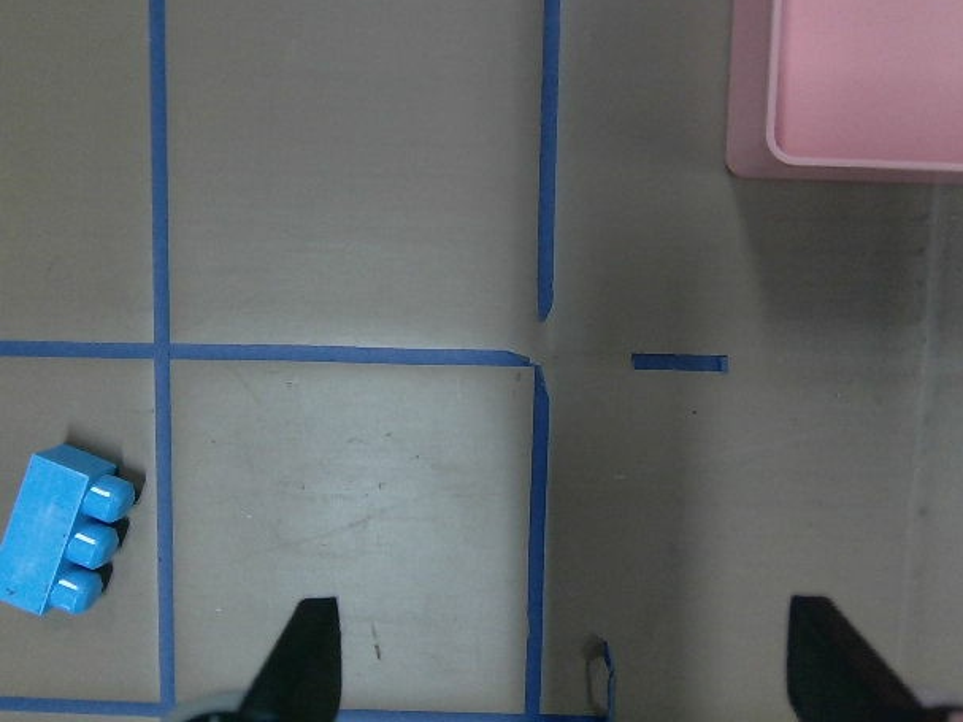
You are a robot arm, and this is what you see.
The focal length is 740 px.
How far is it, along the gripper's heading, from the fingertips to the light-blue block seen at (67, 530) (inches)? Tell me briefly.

About 10.8 inches, forward only.

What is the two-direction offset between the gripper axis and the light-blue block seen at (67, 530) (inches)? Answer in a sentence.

It's 11.2 inches to the left and 3.4 inches down.

